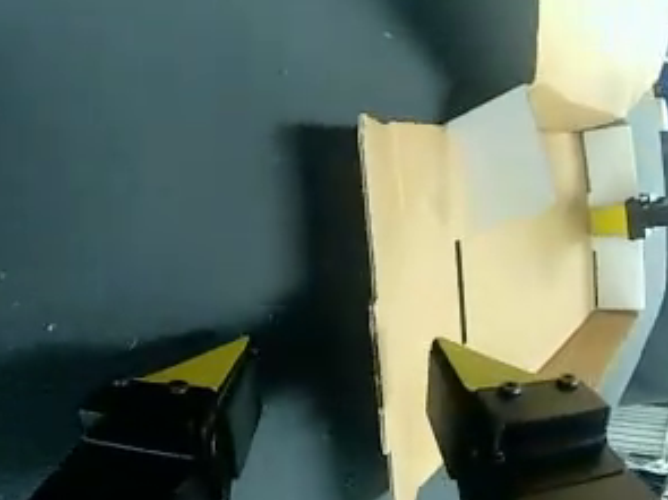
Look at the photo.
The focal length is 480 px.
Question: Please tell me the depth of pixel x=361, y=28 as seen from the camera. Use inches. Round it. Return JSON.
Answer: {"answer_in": 6}

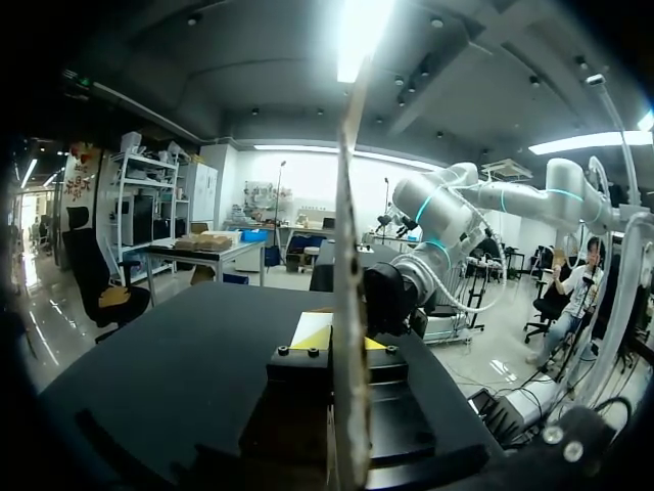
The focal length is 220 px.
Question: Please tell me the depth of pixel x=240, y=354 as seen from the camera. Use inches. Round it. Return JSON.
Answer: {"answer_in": 13}

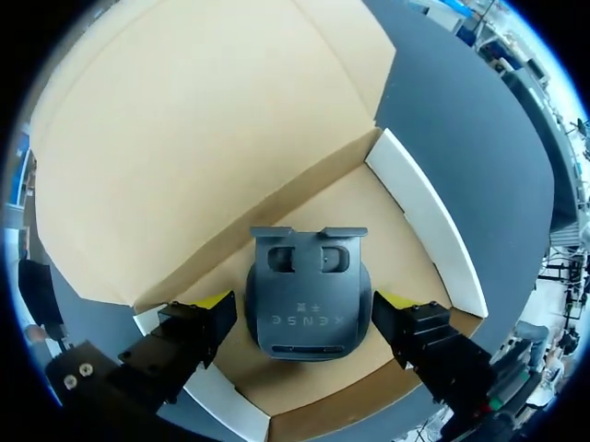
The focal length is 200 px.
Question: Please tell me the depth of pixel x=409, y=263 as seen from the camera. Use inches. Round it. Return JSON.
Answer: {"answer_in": 5}

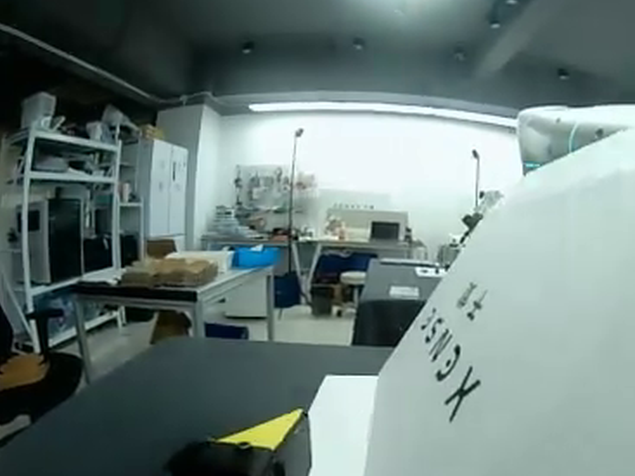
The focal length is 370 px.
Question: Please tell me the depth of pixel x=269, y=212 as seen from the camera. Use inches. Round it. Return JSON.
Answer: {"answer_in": 188}

